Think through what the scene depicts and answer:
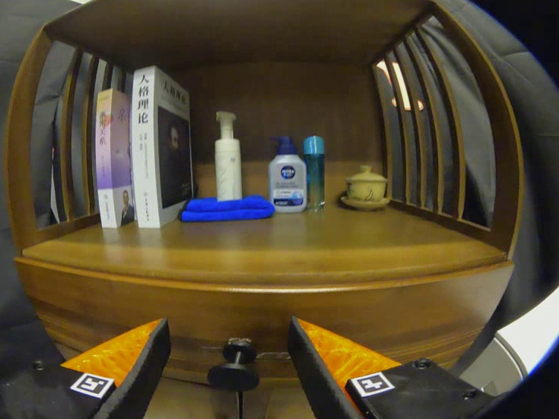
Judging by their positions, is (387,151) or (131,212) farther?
(387,151)

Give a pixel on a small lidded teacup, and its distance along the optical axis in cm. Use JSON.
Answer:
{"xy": [366, 186], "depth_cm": 39.8}

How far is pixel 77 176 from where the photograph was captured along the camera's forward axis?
0.292 m

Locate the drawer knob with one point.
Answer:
(233, 371)

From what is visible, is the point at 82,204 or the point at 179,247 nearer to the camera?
the point at 179,247

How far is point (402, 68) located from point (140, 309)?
53.5 centimetres

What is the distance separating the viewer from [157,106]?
0.291 metres

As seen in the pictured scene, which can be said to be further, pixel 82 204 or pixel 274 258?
pixel 82 204

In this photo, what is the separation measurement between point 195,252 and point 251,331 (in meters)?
0.097

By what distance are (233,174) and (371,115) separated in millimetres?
341

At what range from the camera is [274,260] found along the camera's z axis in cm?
19.5

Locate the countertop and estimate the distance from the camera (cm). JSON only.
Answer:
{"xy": [265, 249], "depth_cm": 22.1}

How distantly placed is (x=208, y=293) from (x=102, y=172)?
27.3cm

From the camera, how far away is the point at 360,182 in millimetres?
400

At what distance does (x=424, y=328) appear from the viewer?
16.3cm

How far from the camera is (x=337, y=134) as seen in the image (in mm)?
492

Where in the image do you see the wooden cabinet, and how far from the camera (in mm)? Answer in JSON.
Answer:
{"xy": [265, 306], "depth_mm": 155}

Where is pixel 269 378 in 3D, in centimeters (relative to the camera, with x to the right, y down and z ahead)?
(0.0, 15.7, 16.0)

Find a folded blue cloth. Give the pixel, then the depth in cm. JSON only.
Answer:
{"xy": [227, 208], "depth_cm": 34.4}

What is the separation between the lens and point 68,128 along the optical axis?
24.9cm

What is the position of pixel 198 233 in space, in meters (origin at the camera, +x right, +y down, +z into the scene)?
(-0.092, 0.032, 0.275)

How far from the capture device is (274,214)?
15.26 inches

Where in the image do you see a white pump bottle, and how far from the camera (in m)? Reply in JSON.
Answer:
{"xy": [228, 159], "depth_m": 0.394}
